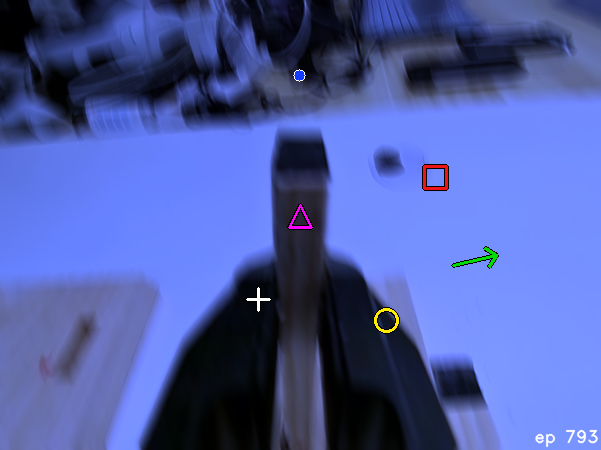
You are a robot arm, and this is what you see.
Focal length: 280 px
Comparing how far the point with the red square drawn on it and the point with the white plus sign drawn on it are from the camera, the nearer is the point with the white plus sign drawn on it.
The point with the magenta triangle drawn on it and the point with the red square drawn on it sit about 10 inches from each other.
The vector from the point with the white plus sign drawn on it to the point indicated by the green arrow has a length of 8 inches.
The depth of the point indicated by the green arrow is 8 inches.
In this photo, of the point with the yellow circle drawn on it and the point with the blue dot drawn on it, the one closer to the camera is the point with the yellow circle drawn on it.
